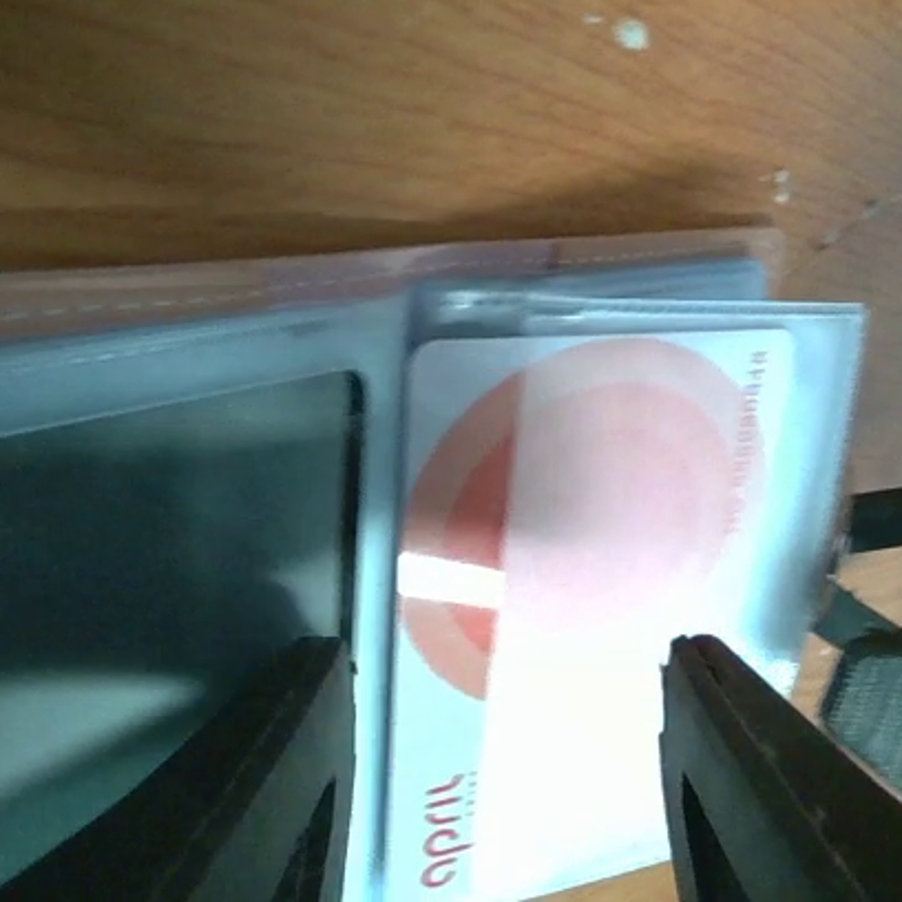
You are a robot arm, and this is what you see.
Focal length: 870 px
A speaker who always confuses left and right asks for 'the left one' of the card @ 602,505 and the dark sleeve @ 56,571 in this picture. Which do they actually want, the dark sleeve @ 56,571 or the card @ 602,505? the card
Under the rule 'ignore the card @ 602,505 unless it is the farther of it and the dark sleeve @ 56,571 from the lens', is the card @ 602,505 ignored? no
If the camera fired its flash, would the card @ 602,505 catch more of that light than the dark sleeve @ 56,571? no
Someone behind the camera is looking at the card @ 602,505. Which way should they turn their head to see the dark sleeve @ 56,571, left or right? left
